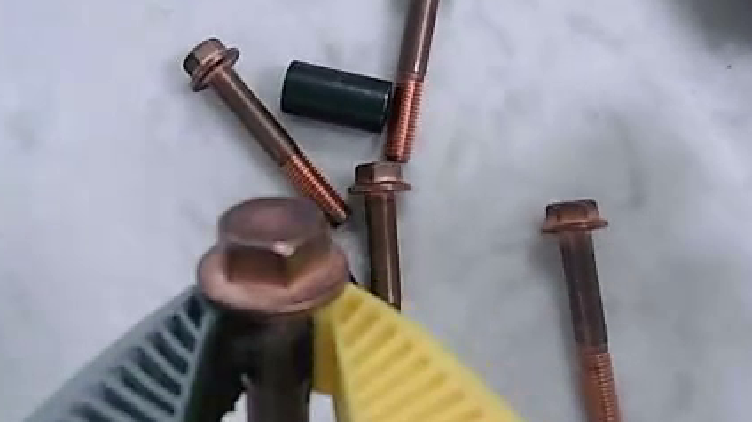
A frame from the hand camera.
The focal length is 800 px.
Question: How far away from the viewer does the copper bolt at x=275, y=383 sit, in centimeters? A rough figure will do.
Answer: 12 cm

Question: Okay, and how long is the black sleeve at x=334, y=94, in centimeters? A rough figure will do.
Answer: 4 cm

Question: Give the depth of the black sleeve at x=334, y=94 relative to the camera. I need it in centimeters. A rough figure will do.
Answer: 26 cm

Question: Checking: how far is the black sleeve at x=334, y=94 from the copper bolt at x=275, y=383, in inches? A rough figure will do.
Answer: 6 in

